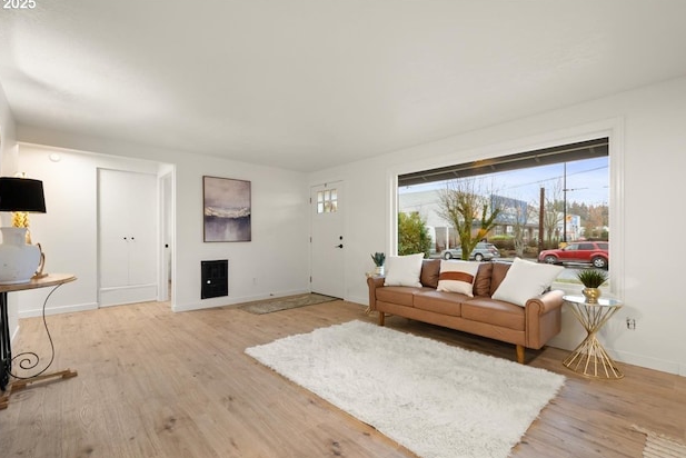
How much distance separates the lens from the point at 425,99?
10.1 feet

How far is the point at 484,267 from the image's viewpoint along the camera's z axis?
3698 millimetres

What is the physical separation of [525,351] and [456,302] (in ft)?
2.65

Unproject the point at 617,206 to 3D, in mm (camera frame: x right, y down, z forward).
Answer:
(2578, -214, 3013)

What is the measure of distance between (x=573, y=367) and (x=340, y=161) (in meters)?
4.18

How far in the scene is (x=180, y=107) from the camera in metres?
3.22

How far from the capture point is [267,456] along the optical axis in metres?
1.68

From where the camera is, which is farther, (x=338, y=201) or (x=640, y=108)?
(x=338, y=201)

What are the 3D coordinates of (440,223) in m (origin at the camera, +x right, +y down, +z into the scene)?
(1.42, -0.07, 4.65)

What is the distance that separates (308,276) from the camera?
6450mm

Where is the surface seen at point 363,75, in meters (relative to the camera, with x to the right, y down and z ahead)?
(0.16, -1.26, 2.61)

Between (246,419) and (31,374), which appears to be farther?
(31,374)

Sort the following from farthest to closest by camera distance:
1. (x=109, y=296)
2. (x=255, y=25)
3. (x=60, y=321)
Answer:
(x=109, y=296) → (x=60, y=321) → (x=255, y=25)

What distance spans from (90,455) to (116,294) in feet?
13.9

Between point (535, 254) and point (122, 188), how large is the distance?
20.5ft

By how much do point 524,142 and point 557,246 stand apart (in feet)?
4.00

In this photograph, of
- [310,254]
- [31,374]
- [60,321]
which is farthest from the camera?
[310,254]

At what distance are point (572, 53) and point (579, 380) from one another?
8.22 ft

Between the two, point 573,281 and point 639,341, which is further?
point 573,281

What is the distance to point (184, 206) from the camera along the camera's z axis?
16.3 feet

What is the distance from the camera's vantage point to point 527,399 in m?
2.22

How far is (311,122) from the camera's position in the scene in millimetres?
3687

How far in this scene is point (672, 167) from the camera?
275 centimetres
